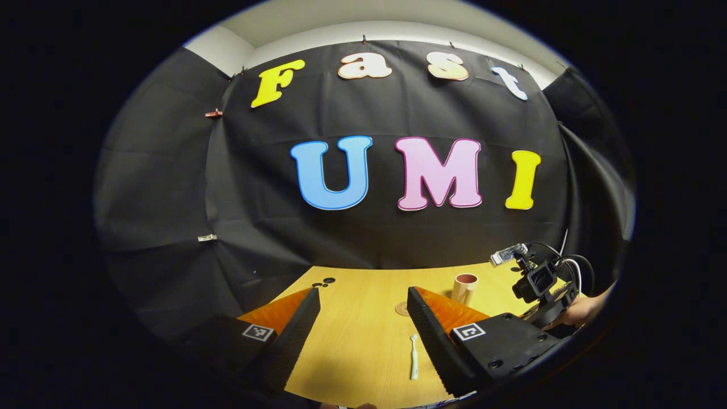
In this image, pixel (x=278, y=294) is behind pixel (x=444, y=108) by roughly 13.6 centimeters.
In this image, pixel (x=264, y=171) is behind pixel (x=272, y=311) by roughly 61.8 centimeters.
Pixel (x=314, y=95) lies at roughly 66.0 centimeters from the camera.
Seen from the camera, pixel (x=356, y=216) lies at a depth of 73.2 centimeters.
The camera is separated from pixel (x=400, y=72) by 61.2 centimeters.
